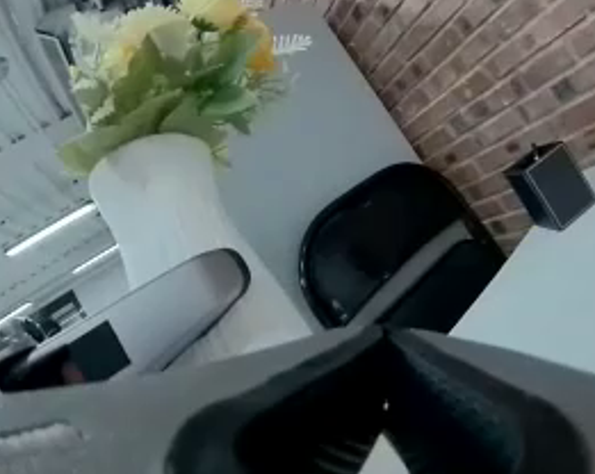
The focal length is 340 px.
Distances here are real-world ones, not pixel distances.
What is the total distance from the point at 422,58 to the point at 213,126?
2.437 feet

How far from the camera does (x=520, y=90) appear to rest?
574mm

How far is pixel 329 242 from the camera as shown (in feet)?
2.272

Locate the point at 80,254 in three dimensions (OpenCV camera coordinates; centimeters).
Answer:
(-361.3, 39.3, 560.8)

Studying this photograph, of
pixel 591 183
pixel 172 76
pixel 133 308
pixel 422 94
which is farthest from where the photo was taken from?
pixel 422 94

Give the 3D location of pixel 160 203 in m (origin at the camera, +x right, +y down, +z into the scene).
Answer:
(-0.074, -0.016, 0.185)

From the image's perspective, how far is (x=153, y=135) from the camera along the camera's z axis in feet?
0.613

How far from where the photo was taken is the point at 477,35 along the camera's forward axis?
22.92 inches

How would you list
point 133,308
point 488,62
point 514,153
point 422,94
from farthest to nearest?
point 422,94, point 514,153, point 488,62, point 133,308

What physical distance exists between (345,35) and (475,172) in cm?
56.8

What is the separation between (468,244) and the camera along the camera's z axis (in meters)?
0.765

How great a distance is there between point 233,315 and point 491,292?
0.459 meters

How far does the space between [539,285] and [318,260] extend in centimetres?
40.0

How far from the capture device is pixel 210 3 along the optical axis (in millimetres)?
174

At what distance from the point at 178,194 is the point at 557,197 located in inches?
20.99

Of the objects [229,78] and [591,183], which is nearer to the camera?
[229,78]

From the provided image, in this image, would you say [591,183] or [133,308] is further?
[591,183]

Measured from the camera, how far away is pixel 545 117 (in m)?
0.562

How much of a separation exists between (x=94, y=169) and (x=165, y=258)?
6.9 cm

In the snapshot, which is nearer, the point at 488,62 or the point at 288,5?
the point at 488,62

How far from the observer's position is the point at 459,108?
29.02 inches

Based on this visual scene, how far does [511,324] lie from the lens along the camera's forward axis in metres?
0.391

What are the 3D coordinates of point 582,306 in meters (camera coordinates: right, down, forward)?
(0.314, 0.096, 0.312)
